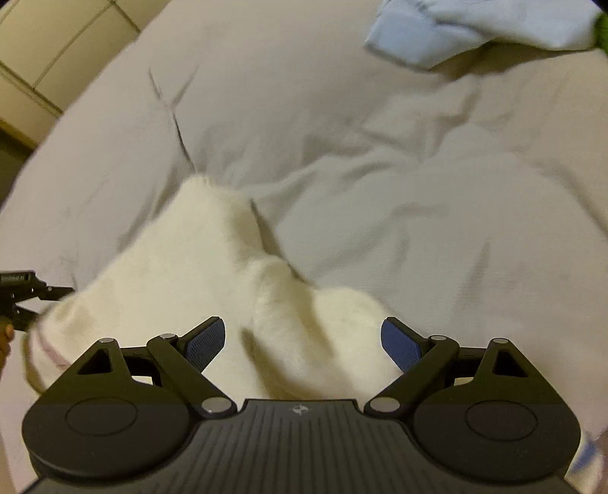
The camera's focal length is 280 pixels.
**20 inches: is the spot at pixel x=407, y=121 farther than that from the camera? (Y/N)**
N

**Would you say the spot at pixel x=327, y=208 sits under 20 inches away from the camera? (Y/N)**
Y

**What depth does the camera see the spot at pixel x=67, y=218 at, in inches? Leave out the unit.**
16

